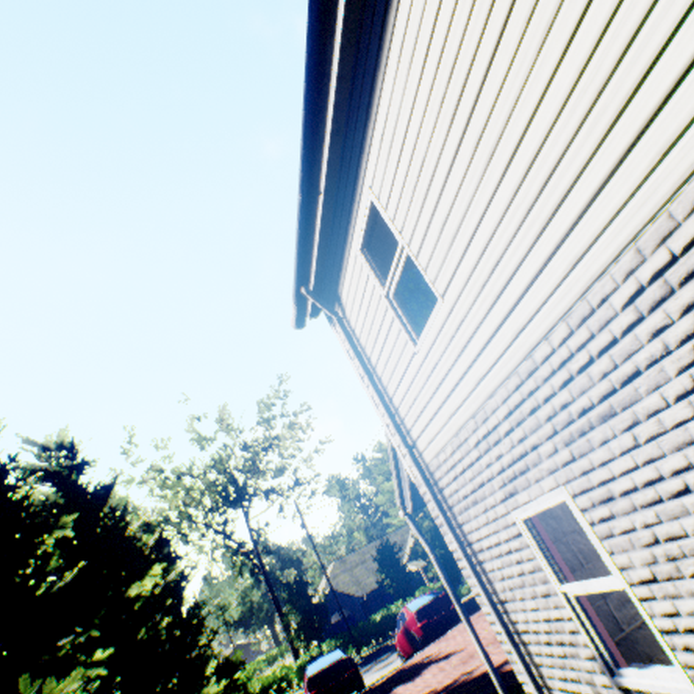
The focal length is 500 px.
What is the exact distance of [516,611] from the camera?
214 inches

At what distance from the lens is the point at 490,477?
198 inches

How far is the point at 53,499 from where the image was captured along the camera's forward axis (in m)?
13.6

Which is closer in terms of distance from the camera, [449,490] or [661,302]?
[661,302]

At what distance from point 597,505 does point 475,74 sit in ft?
10.5

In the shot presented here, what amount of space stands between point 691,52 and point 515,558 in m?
4.52

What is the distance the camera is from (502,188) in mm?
3555

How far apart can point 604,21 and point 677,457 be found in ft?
7.89

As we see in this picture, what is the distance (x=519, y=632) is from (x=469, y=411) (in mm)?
2722

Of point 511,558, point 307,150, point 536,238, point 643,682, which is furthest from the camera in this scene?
point 307,150

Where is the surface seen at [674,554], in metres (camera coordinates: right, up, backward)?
(2.12, -1.34, -3.16)

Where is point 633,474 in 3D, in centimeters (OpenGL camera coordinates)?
(190, -85, -326)

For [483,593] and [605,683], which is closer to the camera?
[605,683]

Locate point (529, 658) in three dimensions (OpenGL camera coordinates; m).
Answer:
(2.06, -3.53, -5.52)

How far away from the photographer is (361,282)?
6424 millimetres

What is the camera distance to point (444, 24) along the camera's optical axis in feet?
11.7

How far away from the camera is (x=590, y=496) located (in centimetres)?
373

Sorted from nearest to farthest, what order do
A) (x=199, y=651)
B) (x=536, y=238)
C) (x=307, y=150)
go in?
(x=536, y=238)
(x=307, y=150)
(x=199, y=651)

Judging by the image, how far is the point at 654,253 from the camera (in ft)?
8.73

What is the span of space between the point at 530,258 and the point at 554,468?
173cm

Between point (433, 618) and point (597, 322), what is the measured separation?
16.7m

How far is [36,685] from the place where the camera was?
12.8 ft
